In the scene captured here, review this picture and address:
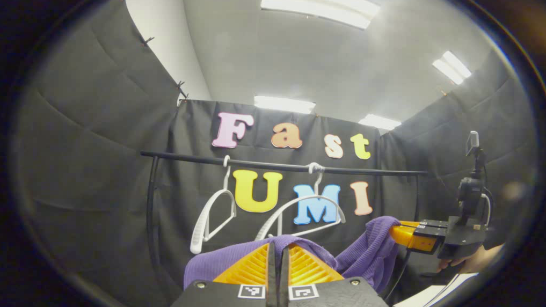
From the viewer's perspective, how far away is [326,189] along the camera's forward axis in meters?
1.110

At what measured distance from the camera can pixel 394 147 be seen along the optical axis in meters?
1.113

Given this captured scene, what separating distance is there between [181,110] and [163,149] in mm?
406

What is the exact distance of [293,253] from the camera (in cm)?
11.0

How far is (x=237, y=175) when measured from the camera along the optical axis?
108.3 cm

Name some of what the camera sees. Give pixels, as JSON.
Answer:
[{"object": "purple garment", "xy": [364, 251]}]

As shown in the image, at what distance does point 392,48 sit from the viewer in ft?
4.327

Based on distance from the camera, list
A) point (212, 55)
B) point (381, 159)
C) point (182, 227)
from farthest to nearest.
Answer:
point (212, 55) → point (381, 159) → point (182, 227)

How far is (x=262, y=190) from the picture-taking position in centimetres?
106.7

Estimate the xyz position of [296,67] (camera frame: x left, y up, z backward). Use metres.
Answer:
(-0.348, 1.472, -2.287)

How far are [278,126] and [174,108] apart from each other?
2.925 ft

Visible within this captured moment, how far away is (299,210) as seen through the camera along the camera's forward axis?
3.293ft

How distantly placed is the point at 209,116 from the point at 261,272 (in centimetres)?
135.8

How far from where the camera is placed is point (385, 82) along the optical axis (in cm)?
199.7

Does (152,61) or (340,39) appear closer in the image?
(152,61)

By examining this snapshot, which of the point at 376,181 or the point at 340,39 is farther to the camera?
the point at 340,39

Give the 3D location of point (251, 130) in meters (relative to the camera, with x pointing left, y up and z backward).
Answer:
(0.165, 0.204, -1.300)

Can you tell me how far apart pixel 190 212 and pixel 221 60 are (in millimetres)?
2465
